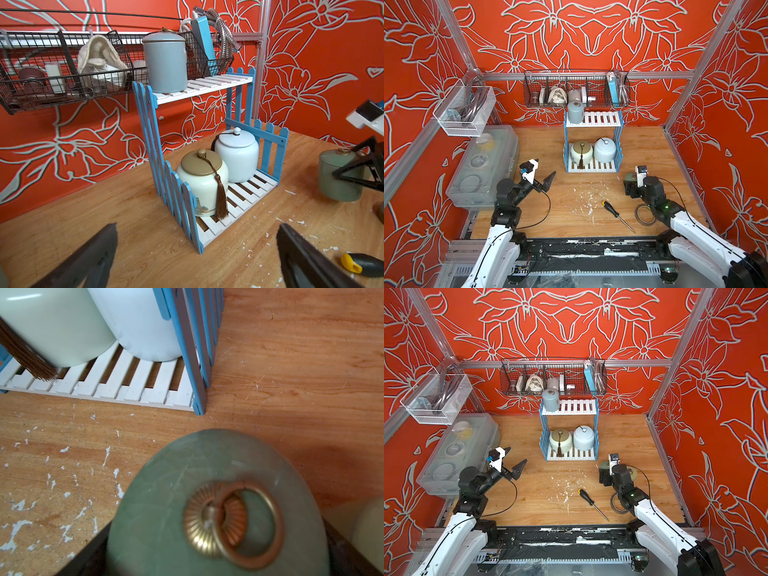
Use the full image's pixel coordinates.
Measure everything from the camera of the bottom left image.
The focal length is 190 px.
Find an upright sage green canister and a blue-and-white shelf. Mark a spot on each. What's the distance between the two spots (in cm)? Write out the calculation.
Upright sage green canister: pixel (202, 478), depth ≈ 7.0 cm
Blue-and-white shelf: pixel (131, 386), depth ≈ 24.3 cm
Gap across the image ≈ 11.6 cm
Depth gap = 24.3 - 7.0 = 17.3 cm
Distance = √(gap across the image² + depth gap²) = √(11.6² + 17.3²) = 20.8 cm
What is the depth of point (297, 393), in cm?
24.3
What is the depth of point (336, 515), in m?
0.12
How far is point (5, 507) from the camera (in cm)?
19.7
